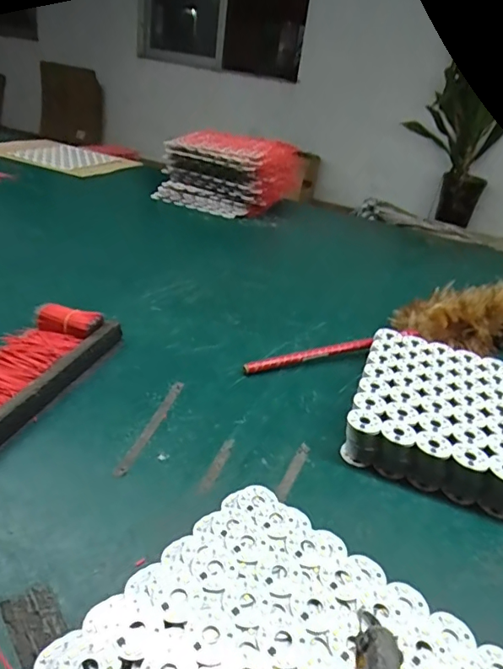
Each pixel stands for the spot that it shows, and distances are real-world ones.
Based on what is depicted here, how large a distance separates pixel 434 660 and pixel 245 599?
11.8 centimetres

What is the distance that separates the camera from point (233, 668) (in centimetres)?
27.2

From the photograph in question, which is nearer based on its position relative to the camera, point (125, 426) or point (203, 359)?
point (125, 426)

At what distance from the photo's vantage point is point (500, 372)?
0.548m

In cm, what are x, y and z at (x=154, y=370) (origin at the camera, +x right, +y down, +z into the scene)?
(-10.8, 4.0, 53.1)

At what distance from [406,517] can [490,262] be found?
2.606 feet

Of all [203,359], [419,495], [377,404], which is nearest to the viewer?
[419,495]

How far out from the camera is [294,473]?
0.426 meters

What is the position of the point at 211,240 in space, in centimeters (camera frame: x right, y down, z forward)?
(-8.5, -19.8, 101.4)

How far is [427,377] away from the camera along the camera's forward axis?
20.47 inches

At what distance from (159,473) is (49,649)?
151 millimetres

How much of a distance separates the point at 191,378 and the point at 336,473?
0.615 ft

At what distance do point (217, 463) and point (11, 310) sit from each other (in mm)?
349

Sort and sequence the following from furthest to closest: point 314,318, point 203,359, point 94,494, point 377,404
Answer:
point 314,318
point 203,359
point 377,404
point 94,494

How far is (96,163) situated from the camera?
137.4cm

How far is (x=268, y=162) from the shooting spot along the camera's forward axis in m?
1.087

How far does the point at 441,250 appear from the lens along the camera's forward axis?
1.075m

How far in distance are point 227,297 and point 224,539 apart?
42.1cm

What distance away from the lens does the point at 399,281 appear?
0.869m

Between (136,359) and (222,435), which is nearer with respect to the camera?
(222,435)

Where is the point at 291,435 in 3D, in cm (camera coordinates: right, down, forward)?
(3.9, 9.7, 46.4)

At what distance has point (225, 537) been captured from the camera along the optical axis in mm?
345

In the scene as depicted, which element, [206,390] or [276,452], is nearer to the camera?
[276,452]
